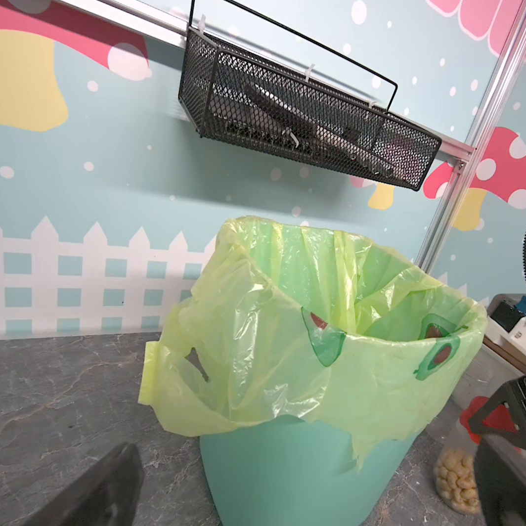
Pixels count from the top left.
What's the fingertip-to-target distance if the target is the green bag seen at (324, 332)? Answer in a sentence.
The gap between the jaw tips and the green bag seen at (324, 332) is about 0.104 meters.
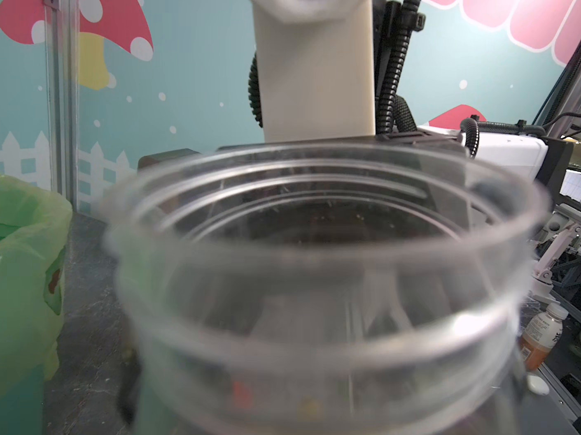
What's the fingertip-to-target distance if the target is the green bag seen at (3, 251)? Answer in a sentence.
The gap between the jaw tips and the green bag seen at (3, 251) is about 0.183 meters.
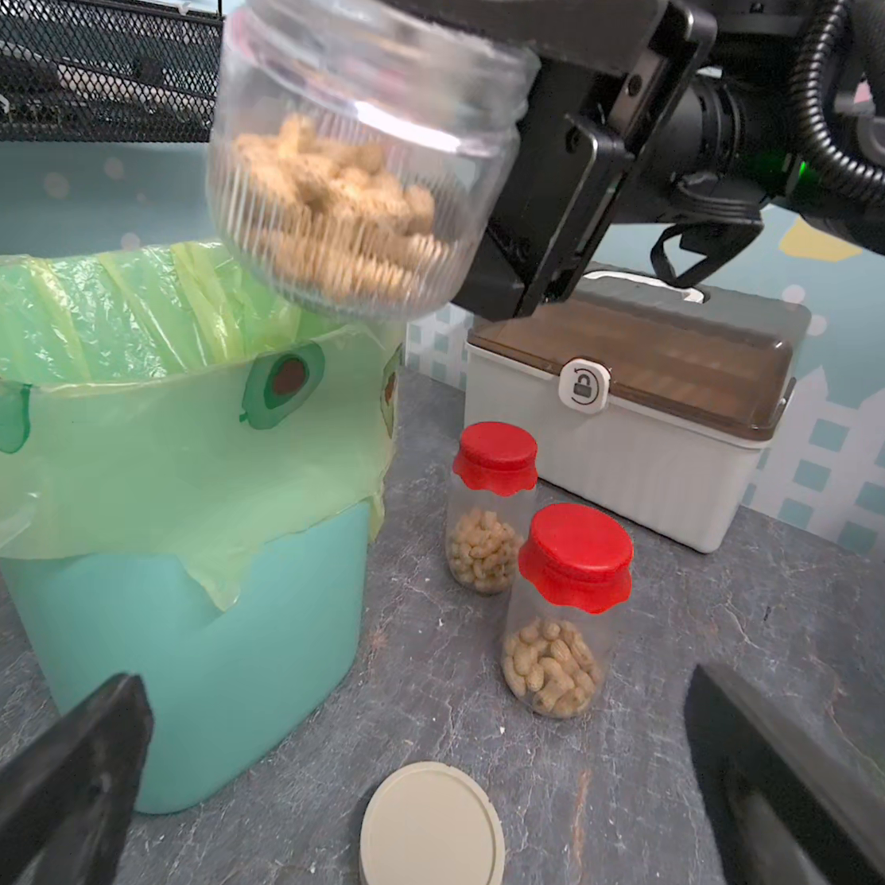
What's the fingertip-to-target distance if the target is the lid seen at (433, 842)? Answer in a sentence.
The gap between the jaw tips and the lid seen at (433, 842) is about 0.258 meters.
